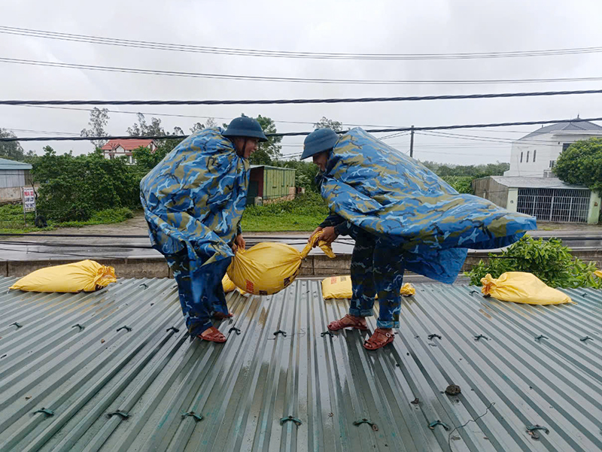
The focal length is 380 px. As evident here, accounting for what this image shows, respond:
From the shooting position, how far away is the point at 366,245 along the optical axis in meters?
2.83

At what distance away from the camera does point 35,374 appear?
7.35ft

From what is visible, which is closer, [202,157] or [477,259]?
[202,157]

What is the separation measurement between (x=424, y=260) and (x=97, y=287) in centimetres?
333

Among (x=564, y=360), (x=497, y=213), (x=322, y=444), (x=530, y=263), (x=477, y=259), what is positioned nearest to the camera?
(x=322, y=444)

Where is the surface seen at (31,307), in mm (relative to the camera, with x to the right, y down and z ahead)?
(-2466, 752, 3441)

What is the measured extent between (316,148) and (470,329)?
1.92 metres

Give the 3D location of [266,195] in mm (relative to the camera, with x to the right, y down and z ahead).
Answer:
(-1794, -1582, 19250)

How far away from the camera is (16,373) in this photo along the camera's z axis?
7.39 feet

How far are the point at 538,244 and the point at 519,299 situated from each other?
8.33 feet

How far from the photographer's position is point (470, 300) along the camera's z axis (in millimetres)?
3777

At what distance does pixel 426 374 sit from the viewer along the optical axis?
2357 mm

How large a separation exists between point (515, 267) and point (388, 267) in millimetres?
4229

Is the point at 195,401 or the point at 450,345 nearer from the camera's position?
the point at 195,401

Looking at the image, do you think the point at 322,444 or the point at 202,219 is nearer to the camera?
the point at 322,444

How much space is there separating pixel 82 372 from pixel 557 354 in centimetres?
312

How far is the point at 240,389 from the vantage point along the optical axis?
2143 mm

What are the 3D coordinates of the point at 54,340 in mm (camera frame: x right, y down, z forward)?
(-1785, 828, 2719)

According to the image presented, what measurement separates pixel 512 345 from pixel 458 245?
1.14m

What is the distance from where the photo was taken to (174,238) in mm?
2395

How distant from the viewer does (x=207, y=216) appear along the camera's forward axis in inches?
102

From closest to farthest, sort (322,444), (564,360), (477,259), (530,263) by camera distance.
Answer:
(322,444) < (564,360) < (530,263) < (477,259)

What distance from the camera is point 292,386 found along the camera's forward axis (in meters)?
2.17
